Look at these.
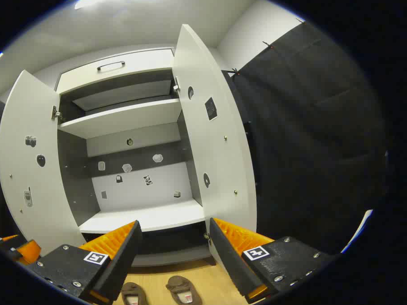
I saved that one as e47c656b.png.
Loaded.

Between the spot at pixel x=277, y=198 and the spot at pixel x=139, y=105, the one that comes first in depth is the spot at pixel x=139, y=105.
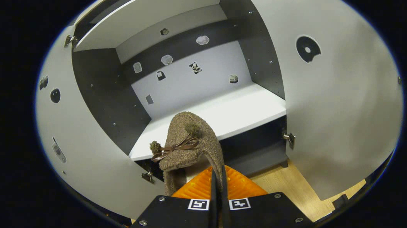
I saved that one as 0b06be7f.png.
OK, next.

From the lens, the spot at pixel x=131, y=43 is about 41 centimeters away.
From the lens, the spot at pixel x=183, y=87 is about 56 centimeters away.
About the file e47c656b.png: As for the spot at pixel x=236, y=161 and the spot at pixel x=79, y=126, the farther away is the spot at pixel x=79, y=126.
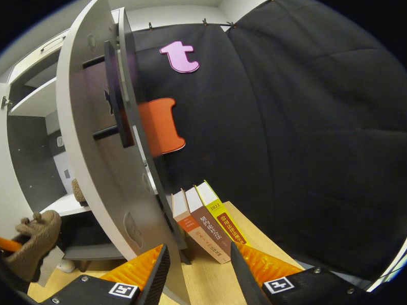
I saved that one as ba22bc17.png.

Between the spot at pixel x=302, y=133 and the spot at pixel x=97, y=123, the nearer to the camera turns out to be the spot at pixel x=97, y=123.
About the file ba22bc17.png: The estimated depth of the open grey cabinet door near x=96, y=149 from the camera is 14 centimeters.
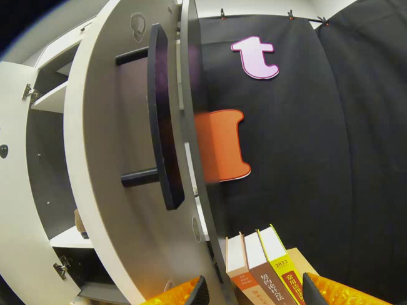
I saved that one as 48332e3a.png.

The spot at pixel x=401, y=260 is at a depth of 40 centimeters.
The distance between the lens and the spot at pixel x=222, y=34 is 85 centimeters.
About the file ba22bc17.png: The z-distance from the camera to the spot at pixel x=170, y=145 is 81 centimeters.
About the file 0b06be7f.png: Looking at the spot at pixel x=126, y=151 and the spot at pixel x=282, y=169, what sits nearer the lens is the spot at pixel x=282, y=169.
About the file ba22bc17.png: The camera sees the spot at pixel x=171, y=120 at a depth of 80 centimeters.
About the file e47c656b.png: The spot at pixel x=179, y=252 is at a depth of 45 centimeters.
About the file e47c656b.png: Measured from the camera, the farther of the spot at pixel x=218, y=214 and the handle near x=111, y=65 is the handle near x=111, y=65.
